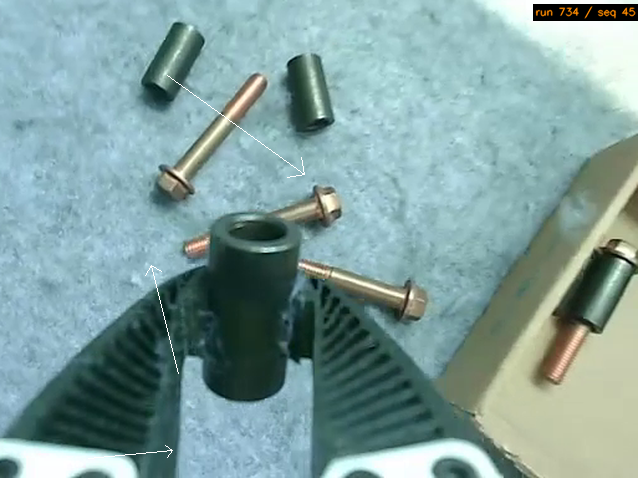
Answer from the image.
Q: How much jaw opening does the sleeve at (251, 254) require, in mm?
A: 16 millimeters
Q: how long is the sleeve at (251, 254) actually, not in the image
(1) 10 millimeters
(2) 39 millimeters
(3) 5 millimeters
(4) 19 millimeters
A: (2) 39 millimeters
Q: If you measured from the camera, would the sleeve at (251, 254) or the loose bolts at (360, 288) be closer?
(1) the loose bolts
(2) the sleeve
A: (2) the sleeve
